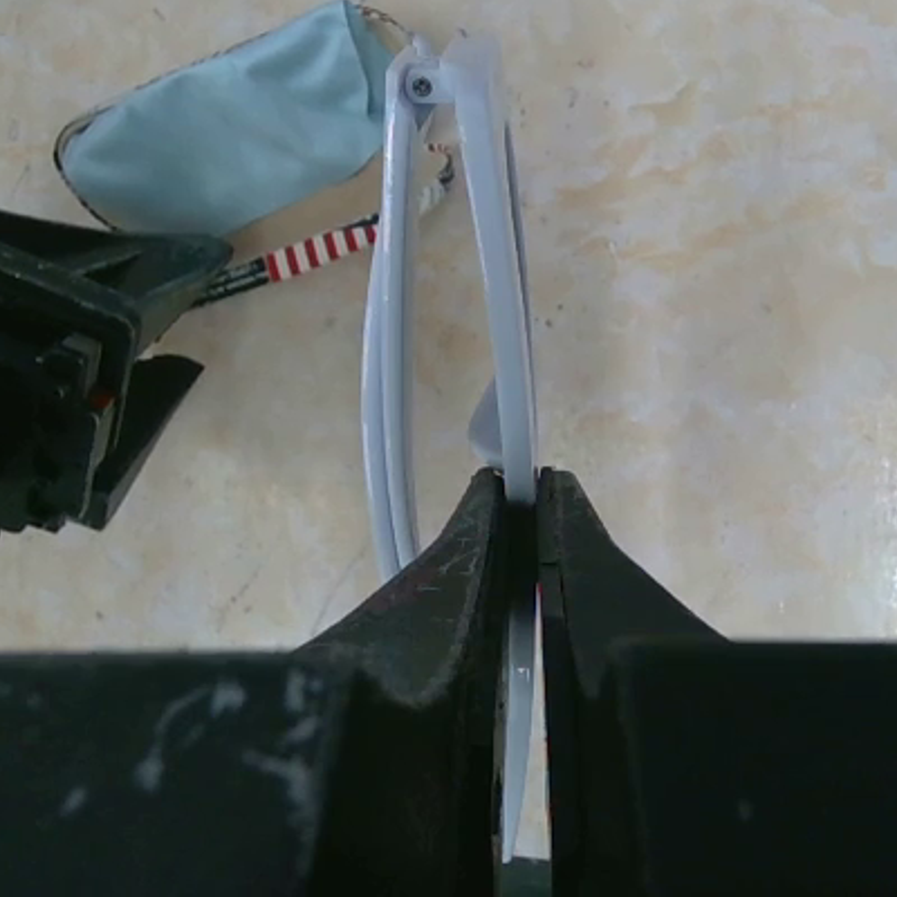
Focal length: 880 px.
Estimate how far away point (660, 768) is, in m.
0.032
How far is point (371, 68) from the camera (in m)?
0.338
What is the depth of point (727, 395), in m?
0.343
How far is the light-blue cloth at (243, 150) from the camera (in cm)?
34.7
